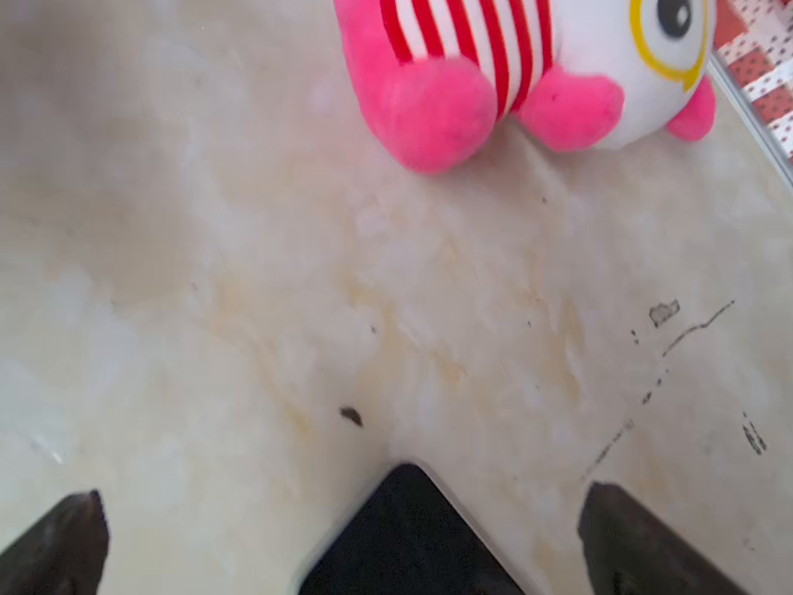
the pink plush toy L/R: right
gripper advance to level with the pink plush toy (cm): 18.2
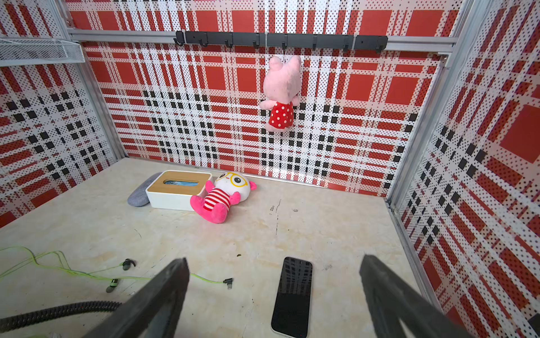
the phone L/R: right
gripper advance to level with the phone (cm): 17.8
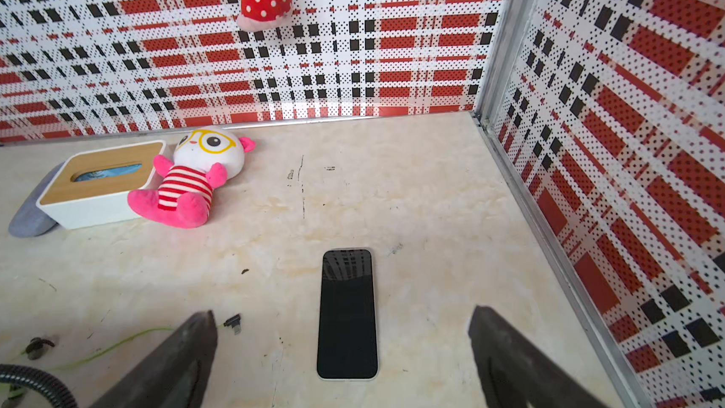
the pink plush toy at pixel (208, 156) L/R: left
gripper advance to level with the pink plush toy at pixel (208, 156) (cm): 37.3
